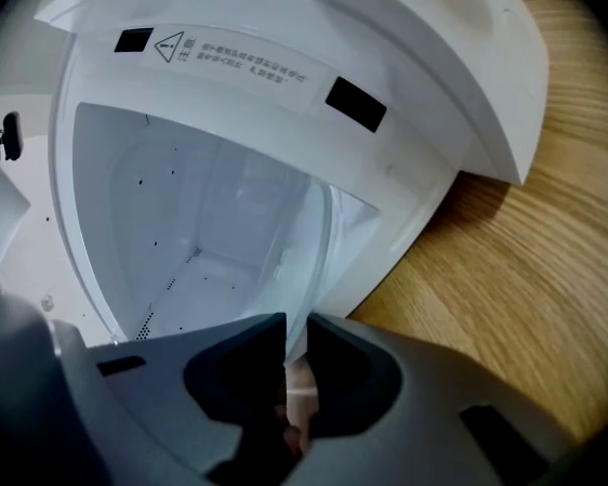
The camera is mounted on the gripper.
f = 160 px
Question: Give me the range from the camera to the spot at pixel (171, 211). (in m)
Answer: 0.210m

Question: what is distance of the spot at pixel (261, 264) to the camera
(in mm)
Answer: 386mm

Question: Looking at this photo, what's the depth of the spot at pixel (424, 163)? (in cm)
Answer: 5.9cm

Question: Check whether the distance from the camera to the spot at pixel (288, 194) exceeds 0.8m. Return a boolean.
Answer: false

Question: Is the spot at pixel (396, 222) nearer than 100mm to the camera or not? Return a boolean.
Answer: true

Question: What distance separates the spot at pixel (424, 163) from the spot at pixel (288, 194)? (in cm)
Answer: 26.9cm

